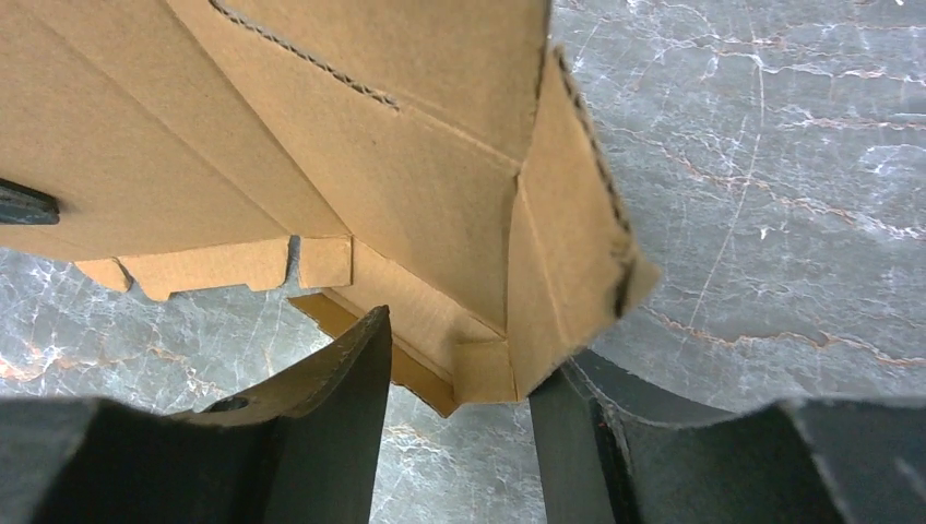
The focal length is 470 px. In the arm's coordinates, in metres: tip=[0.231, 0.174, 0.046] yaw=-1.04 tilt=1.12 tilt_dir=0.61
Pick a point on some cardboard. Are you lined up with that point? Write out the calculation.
Cardboard: pixel (368, 128)
Going straight down, the gripper lands at: (471, 327)
Offset right in the picture ~ -0.009 m
Offset up in the picture ~ 0.033 m
Picture right, in the arm's axes = (cos(yaw), sin(yaw)) = (cos(-1.04), sin(-1.04)) = (0.506, -0.862)
Picture up, in the arm's axes = (-sin(yaw), cos(yaw)) = (0.862, 0.506)
Move = offset right * picture right + offset up * picture up = -0.009 * (0.506, -0.862) + 0.033 * (0.862, 0.506) = (0.024, 0.024) m
Target = tip + move = (0.231, 0.174) + (0.024, 0.024) = (0.255, 0.198) m
Distance to move = sqrt(0.024**2 + 0.024**2) = 0.034 m
Lined up (within 0.02 m)? 0.034 >= 0.02, so no
